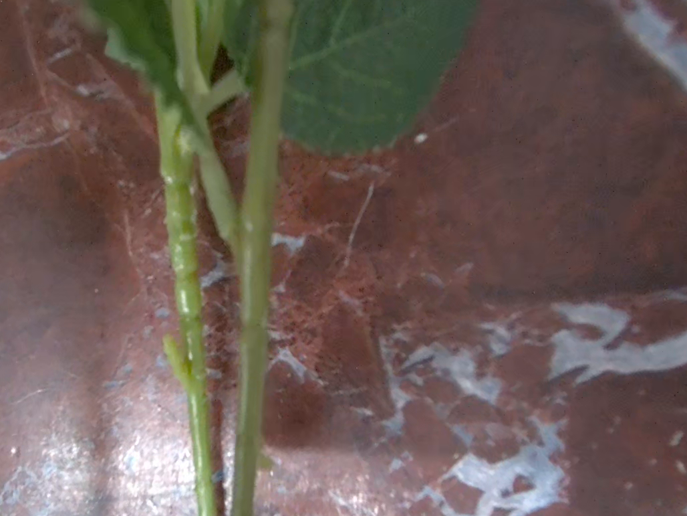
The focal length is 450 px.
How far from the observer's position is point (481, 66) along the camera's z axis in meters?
0.10

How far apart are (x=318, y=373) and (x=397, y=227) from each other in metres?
0.04

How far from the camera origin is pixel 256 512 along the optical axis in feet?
0.37

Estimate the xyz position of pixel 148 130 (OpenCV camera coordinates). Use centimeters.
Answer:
(-4.4, -2.7, 9.8)

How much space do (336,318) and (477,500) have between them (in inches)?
2.22

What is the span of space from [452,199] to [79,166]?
0.09 m

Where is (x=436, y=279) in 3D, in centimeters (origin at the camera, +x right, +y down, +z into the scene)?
(1.9, 0.5, 11.0)

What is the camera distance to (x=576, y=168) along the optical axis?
10.9 cm

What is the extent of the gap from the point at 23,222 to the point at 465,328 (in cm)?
10.9

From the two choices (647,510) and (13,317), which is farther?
(647,510)

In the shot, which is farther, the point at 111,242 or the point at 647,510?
the point at 647,510

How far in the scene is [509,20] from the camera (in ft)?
0.34

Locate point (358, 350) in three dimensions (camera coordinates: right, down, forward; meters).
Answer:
(0.003, 0.021, 0.110)

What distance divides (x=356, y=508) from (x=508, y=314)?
0.06 m

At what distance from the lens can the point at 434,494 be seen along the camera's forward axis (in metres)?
0.12

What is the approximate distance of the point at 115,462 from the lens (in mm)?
108

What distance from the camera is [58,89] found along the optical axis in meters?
0.09

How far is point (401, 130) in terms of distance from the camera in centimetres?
10.4

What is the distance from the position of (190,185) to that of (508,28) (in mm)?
70

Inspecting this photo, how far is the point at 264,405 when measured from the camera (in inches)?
4.33
